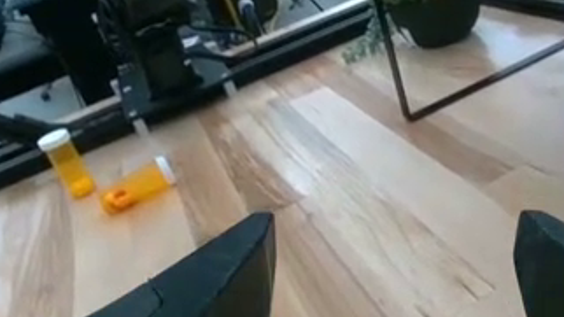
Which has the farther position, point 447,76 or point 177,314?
point 447,76

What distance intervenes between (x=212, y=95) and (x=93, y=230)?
0.239m

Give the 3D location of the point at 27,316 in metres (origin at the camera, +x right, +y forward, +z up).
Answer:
(-0.171, 0.406, -0.106)

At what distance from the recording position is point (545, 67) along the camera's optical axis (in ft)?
1.529

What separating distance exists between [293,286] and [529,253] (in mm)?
248

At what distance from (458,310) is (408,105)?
24.5 centimetres

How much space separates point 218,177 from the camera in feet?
1.618

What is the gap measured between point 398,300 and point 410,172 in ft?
0.404

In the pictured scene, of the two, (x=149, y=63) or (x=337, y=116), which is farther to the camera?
(x=149, y=63)

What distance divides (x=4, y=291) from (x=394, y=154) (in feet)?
1.013

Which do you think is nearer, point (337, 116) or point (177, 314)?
point (177, 314)

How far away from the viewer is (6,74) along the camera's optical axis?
1.001 meters

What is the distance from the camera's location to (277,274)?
0.349 metres

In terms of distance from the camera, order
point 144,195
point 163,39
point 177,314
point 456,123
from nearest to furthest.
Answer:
1. point 177,314
2. point 456,123
3. point 144,195
4. point 163,39

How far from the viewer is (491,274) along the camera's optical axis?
285 millimetres

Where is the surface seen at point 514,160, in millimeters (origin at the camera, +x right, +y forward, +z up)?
(155, 363, -1)

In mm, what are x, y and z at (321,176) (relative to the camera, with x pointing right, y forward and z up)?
(31, 435, -13)

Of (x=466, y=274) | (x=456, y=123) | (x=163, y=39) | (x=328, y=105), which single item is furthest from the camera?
(x=163, y=39)

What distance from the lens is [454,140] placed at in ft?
1.349

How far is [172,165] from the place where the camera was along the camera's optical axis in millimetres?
548

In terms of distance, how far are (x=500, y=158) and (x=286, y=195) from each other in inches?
6.18

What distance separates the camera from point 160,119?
26.08 inches

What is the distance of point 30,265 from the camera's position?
470 mm
